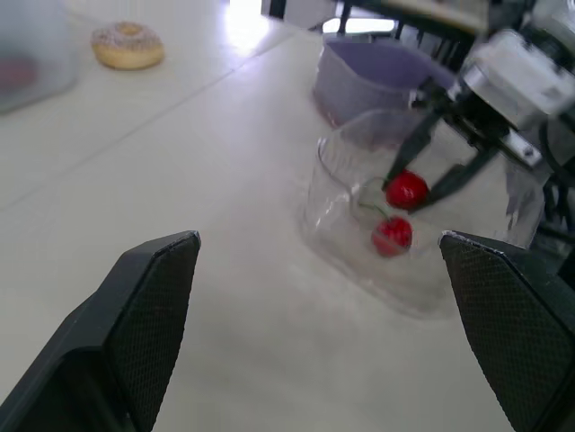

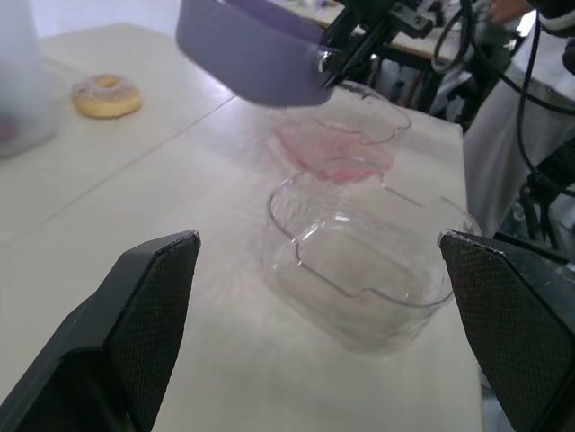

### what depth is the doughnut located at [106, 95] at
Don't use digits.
Forty-five centimetres

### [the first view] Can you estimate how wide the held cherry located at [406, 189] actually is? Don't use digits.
Three centimetres

